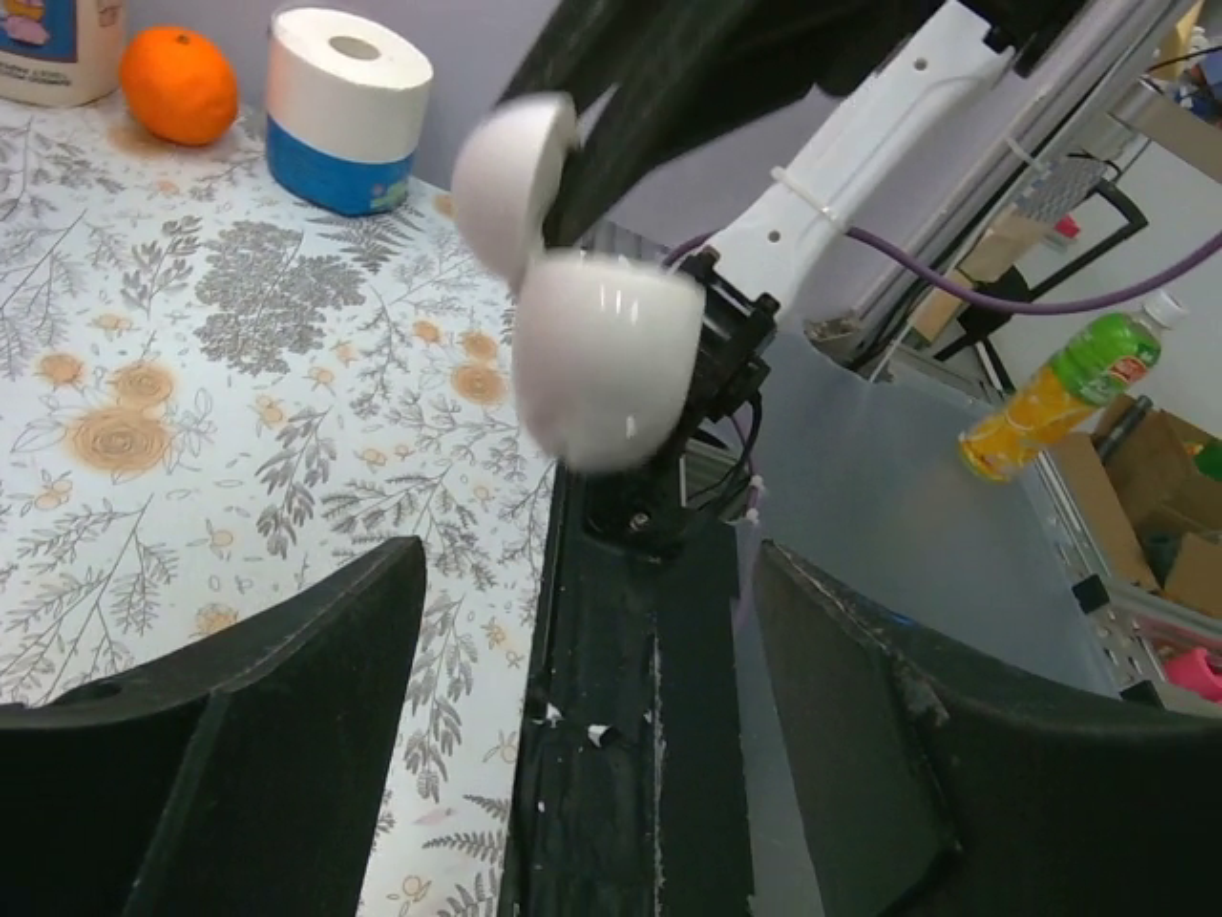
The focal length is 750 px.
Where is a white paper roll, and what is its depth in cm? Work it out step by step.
Pixel: (350, 81)
Endpoints: (266, 97), (420, 127)
Apparent size = √((420 - 266)² + (127 - 97)²) = 157 px
Real size ≈ 10.9 cm
Depth = focal length · real size / apparent size = 750 · 10.9 / 157 = 52.1 cm
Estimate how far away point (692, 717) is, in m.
0.423
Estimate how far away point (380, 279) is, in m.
0.553
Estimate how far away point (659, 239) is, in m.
0.758
